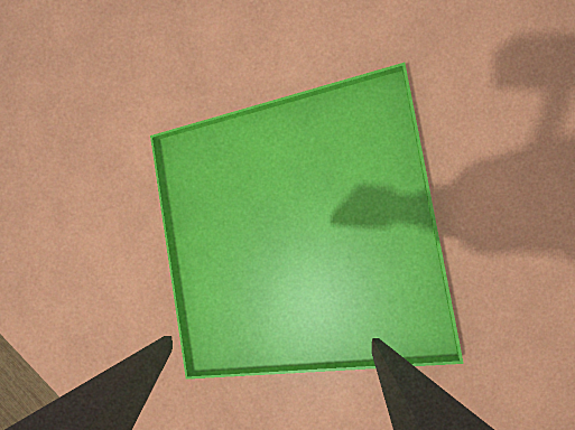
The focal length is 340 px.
depth from camera for the tray @ <305, 234>
[centimeters] Tell me briefly.
The tray @ <305, 234> sits about 29.5cm away.
Does pixel <159, 77> lie farther from the camera than pixel <470, 377>? Yes or no?
yes
What is the depth value of pixel <196, 8>? [centimeters] Tell me briefly.
Approximately 33.4cm.
what depth is pixel <234, 184> at
[centimeters] Tell me briefly.
About 31.6cm.
I'd like the distance from the camera to pixel <534, 55>. [centimeters] Tell me briefly.
It's about 24.4cm away.
From where this photo was taken, how far away is pixel <221, 136>? [centimeters] Tell me briefly.
Depth: 32.1cm.
Length of the straight line joining pixel <12, 64> and the tray @ <305, 234>? [centimeters] Tell me briefly.
My estimate is 40.7cm.
